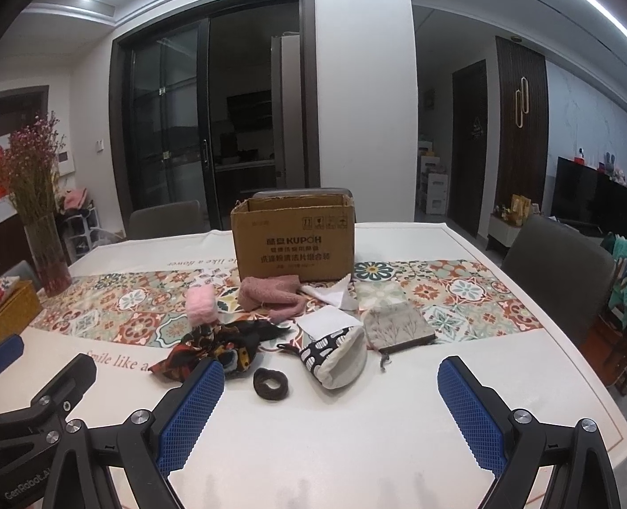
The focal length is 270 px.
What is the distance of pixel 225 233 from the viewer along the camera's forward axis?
35.30 inches

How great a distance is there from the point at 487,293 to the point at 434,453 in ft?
1.200

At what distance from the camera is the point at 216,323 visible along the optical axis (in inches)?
17.20

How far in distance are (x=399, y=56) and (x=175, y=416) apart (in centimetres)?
180.9

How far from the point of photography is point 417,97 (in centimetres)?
136.0

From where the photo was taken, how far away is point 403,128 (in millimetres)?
1451

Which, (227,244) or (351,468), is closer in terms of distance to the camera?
(351,468)

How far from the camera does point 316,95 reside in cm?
141.4

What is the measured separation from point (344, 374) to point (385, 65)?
1663 mm

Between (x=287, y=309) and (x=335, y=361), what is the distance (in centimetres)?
17.3

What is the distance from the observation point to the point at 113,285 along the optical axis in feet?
1.965

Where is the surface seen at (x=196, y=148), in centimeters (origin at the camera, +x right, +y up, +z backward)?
(-81.1, 74.2, -167.7)

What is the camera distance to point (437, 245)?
0.699 metres

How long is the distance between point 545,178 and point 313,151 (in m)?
2.484

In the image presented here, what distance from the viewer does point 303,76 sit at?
1.406m

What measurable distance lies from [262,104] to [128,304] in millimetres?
3579

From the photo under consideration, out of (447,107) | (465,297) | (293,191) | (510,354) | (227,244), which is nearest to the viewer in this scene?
(510,354)

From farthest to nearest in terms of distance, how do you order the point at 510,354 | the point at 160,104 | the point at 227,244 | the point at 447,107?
1. the point at 447,107
2. the point at 160,104
3. the point at 227,244
4. the point at 510,354

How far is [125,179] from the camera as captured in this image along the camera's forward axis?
67.75 inches

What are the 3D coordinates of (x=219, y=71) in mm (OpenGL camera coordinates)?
(-1343, 2593, -3061)

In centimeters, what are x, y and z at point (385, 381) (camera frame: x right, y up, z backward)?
(8.8, -15.7, -30.6)

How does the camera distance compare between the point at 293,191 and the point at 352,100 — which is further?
the point at 352,100

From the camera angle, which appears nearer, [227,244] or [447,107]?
[227,244]
